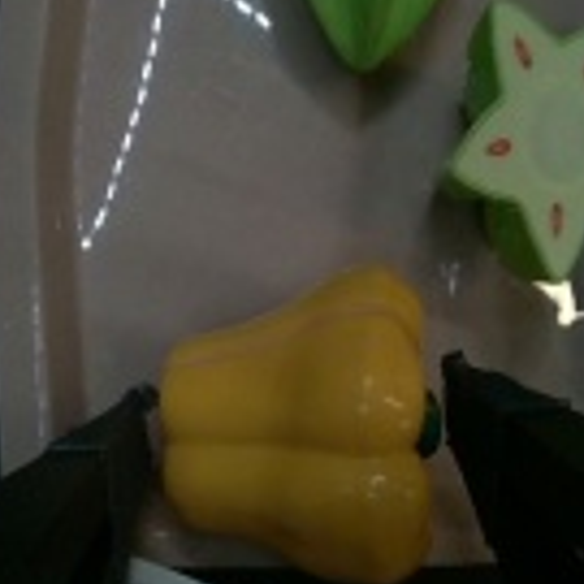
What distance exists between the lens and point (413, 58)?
0.596 feet

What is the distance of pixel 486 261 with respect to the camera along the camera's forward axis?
7.01 inches

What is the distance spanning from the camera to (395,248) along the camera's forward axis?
0.18 m

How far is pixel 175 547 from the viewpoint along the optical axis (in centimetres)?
15.7

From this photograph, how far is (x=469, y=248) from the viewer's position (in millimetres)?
178

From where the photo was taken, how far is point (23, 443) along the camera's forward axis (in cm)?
15.1

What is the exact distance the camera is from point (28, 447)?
0.493 ft

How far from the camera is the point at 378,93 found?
180 millimetres
